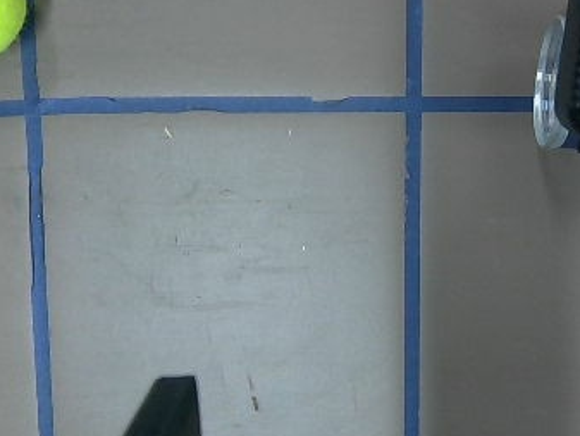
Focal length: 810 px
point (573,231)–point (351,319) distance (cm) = 15.2
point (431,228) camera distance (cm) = 50.2
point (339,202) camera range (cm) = 50.7
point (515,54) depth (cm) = 48.2
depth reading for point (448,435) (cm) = 51.9
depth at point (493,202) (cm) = 49.5
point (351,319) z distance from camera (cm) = 51.6
